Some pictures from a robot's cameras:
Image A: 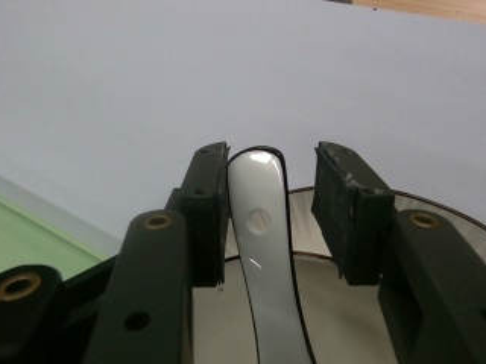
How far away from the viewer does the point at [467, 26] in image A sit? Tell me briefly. Around 194mm.
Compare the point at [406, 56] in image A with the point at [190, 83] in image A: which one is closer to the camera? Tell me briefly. The point at [406, 56] in image A is in front.
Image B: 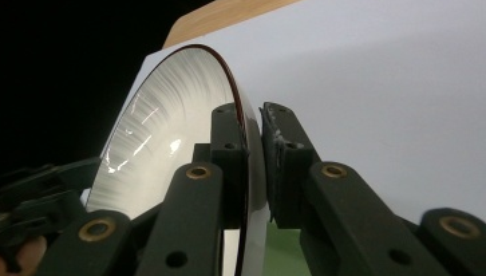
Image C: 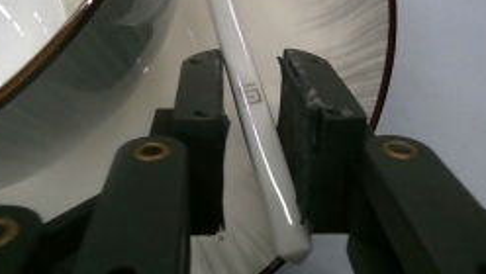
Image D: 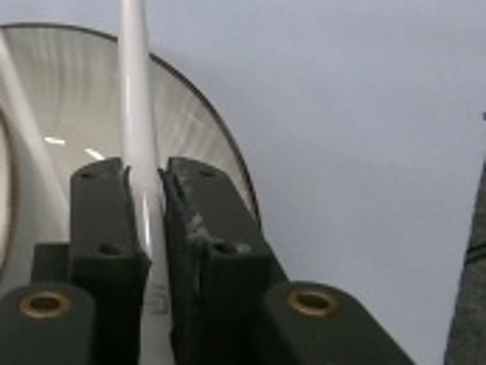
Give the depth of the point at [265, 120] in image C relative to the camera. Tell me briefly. Close to 95mm.
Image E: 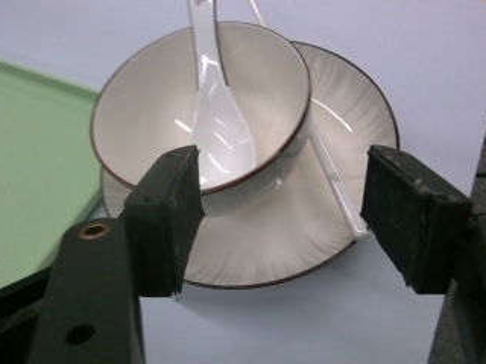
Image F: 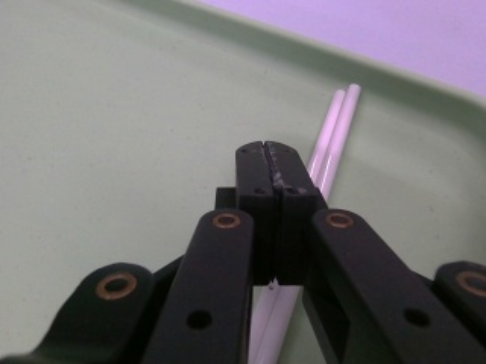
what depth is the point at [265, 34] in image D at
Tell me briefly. Its depth is about 232mm.
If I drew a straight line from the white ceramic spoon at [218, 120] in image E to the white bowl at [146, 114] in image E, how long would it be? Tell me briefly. Around 42mm.
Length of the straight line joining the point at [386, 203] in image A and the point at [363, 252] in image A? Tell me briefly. Best guess: 13mm.
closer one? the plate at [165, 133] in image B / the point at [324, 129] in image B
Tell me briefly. Going with the plate at [165, 133] in image B.
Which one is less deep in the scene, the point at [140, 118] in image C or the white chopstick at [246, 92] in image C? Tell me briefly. The white chopstick at [246, 92] in image C, by the look of it.
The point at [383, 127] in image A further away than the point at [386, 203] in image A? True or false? True.
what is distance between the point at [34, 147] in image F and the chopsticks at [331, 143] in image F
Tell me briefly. That's roughly 126mm.
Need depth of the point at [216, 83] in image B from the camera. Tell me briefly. Depth: 160mm.
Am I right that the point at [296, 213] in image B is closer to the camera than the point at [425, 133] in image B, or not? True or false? True.
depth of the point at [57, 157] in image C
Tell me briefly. The camera is 86mm from the point at [57, 157] in image C.
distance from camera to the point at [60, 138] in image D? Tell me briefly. It's about 211mm away.
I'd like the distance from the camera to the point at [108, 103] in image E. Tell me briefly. Maybe 185mm.
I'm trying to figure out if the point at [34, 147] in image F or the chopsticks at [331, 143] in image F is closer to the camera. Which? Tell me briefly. The closer one is the chopsticks at [331, 143] in image F.
